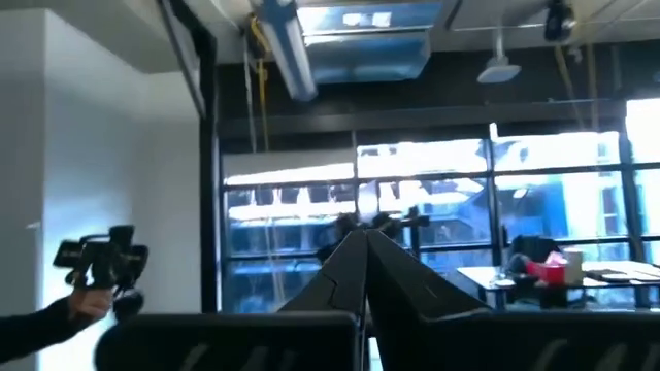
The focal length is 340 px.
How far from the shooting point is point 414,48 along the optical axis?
2960mm

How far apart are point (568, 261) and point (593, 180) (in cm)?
209.5

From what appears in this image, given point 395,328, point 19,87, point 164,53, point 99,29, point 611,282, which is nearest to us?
point 395,328

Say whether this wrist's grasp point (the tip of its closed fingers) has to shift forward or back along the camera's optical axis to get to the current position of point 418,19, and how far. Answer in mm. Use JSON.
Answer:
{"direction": "forward", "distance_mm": 2377}

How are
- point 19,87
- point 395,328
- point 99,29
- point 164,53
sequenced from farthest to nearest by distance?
1. point 164,53
2. point 99,29
3. point 19,87
4. point 395,328

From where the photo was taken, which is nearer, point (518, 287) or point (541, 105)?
point (518, 287)

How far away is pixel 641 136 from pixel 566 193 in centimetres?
106.5

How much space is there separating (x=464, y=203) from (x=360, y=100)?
170.4 cm

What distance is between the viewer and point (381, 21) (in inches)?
97.67

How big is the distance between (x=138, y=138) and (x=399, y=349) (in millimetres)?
4352

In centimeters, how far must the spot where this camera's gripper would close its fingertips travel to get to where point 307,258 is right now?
382.1

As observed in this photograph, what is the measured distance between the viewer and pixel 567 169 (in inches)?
151.72

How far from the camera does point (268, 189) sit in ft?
13.010

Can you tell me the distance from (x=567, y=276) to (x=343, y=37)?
2.404 metres

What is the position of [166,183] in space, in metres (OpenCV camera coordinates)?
(-1.916, -0.024, 3.748)

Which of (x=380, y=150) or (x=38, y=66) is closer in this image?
(x=38, y=66)

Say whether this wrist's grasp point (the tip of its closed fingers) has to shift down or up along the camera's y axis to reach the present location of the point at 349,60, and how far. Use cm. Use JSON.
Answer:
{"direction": "up", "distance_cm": 118.1}

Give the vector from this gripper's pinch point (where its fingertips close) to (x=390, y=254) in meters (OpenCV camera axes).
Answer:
(0.003, -0.001, -0.025)

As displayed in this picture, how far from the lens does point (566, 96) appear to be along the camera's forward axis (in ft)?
12.524

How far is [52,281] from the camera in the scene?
258.8 centimetres

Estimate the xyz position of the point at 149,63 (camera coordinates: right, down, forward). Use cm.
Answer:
(-211.7, -138.6, 373.9)

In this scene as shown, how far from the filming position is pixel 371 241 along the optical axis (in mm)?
94

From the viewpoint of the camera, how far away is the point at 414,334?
0.199 feet

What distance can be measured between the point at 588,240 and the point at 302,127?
3518 mm

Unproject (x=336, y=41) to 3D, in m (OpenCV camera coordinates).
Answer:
(0.002, -1.191, 2.746)

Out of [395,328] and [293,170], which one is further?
[293,170]

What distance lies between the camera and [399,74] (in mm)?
3495
